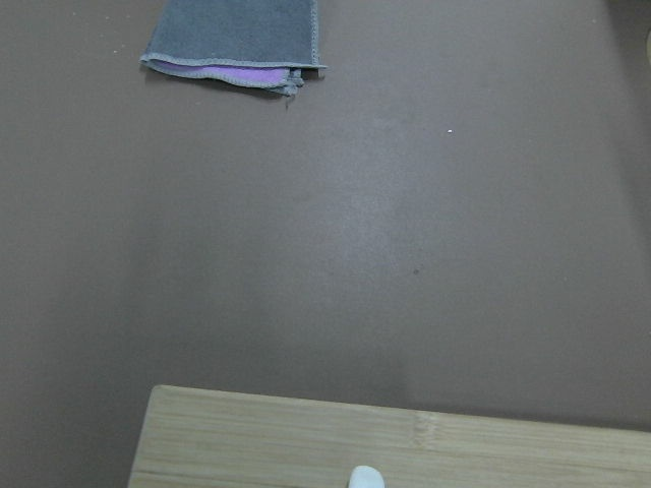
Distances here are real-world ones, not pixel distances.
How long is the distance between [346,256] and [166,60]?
203 millimetres

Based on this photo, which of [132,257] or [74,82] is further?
[74,82]

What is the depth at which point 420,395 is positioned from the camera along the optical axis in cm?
27.0

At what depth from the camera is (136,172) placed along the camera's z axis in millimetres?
322

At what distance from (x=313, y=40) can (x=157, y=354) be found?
270 millimetres

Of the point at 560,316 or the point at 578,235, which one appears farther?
the point at 578,235

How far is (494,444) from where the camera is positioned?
0.244 m

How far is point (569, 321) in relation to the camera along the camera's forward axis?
298mm

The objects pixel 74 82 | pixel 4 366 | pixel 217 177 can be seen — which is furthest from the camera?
pixel 74 82

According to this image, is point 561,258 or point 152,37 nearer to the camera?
point 561,258

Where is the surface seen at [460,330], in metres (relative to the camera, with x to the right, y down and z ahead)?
(0.082, 0.055, 0.290)

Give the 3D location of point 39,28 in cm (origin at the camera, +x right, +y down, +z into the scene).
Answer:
(-23.0, -17.1, 37.4)

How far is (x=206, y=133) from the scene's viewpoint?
341 millimetres

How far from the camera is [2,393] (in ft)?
0.833

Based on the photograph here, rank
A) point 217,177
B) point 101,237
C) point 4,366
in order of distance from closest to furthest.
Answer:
point 4,366 → point 101,237 → point 217,177

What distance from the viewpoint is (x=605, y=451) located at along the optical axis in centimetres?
24.7

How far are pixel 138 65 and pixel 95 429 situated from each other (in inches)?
10.42

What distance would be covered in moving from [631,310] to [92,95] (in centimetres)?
40.5

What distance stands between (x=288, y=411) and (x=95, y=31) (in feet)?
1.100

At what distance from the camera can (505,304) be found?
300 millimetres

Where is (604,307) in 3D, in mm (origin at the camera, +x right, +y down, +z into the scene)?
(180, 42, 305)

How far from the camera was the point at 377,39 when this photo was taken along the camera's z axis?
1.311 feet

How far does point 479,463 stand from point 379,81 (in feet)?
0.920
